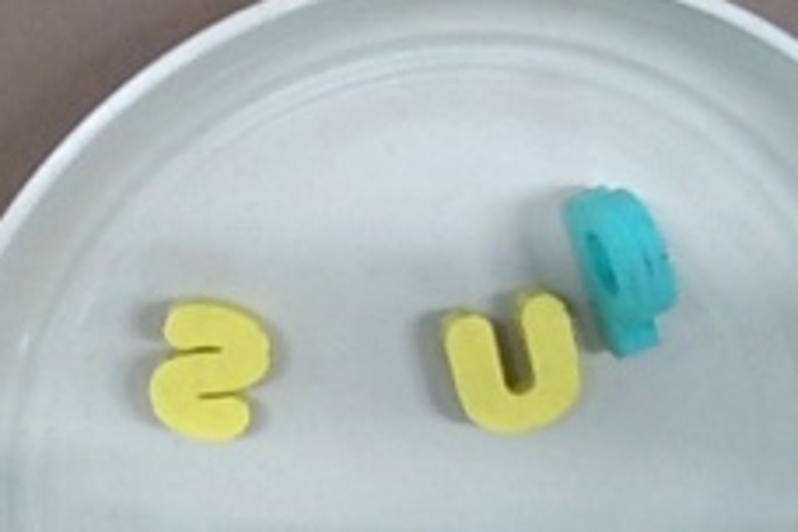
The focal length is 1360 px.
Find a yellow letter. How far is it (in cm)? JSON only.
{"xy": [523, 397], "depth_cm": 25.1}
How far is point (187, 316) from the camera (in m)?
0.243
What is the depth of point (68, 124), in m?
0.248
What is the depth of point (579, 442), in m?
0.260
